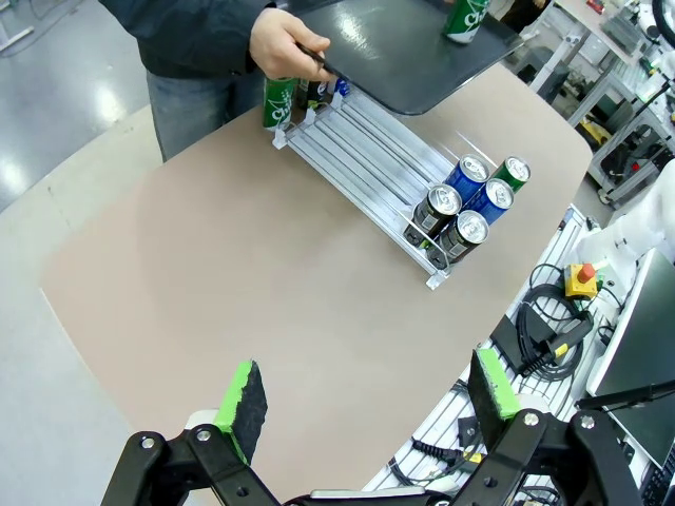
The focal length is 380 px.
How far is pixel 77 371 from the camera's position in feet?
3.91

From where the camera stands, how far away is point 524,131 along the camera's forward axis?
0.82 meters

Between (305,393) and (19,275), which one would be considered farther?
(19,275)

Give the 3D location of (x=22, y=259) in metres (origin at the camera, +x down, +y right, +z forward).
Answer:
(0.008, -1.394, 1.281)

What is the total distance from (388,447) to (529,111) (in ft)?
2.85

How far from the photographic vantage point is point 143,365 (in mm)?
480

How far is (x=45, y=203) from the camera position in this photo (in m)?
1.40

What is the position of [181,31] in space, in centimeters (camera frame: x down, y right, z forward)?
(-31.4, -21.5, 43.2)

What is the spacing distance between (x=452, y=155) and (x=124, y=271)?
0.64 meters

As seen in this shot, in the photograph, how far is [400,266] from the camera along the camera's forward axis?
0.61m

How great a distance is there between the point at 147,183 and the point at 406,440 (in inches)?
22.88

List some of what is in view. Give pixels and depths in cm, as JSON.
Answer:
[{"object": "counter", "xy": [265, 274], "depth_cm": 56.6}]

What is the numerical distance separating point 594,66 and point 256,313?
3.42 metres

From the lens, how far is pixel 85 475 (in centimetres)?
104.7

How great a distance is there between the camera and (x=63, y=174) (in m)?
1.47

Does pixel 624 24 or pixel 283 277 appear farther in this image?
pixel 624 24

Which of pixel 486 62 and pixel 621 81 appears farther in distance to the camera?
pixel 621 81

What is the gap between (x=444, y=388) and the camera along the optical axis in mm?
552
